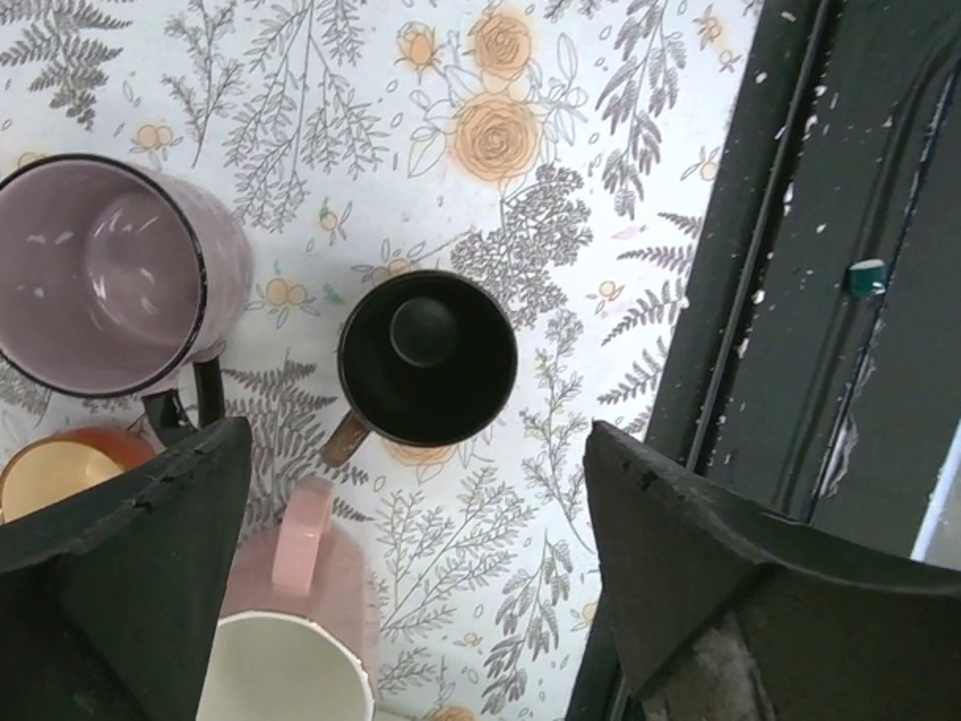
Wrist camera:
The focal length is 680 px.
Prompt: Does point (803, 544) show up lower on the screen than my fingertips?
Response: Yes.

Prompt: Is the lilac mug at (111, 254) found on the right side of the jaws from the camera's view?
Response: No.

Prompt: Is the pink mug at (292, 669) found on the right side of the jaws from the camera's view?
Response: No.

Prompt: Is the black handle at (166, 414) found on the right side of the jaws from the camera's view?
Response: No.

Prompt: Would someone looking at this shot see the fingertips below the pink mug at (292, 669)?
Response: No.

